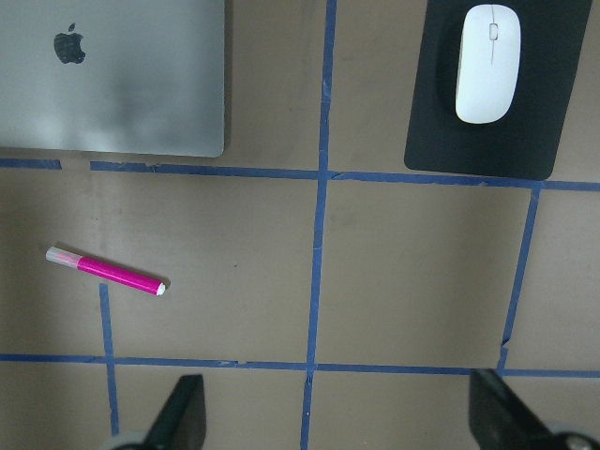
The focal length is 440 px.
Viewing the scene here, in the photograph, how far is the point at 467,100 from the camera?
0.432 meters

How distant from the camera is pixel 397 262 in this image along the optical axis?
1.623 ft

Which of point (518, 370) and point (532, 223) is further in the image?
point (518, 370)

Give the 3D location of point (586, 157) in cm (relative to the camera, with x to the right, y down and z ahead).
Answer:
(30.7, -7.4, 46.7)

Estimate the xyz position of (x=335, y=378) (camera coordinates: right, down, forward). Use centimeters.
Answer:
(4.2, 18.7, 53.6)

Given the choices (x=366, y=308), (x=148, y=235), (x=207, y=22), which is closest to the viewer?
(x=207, y=22)

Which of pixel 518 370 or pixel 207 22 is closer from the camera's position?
pixel 207 22

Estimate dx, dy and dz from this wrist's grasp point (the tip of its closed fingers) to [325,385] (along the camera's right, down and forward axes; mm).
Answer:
(18, 140, 378)

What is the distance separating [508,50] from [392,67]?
0.111 metres

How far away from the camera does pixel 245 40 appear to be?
42.6cm

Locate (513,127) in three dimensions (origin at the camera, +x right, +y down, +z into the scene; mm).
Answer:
(223, -104, 457)

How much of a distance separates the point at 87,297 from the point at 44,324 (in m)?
0.064

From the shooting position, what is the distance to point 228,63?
0.431 m

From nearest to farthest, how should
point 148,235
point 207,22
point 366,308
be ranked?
point 207,22, point 148,235, point 366,308

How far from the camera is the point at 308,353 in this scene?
1.726 ft

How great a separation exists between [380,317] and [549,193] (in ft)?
0.764

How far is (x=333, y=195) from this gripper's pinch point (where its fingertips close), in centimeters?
32.5

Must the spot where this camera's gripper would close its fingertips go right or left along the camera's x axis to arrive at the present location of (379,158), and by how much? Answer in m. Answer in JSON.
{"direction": "right", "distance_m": 0.071}

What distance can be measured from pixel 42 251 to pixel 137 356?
6.36 inches

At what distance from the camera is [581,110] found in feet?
1.486

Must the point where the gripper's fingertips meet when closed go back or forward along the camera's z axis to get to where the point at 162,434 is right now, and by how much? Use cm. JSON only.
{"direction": "back", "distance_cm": 4.9}

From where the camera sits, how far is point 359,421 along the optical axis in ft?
1.820

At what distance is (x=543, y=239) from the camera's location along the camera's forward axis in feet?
1.611

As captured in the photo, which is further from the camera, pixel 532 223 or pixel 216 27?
pixel 532 223

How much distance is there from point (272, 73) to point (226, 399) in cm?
38.9

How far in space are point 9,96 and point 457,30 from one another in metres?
0.451

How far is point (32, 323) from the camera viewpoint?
1.656 feet
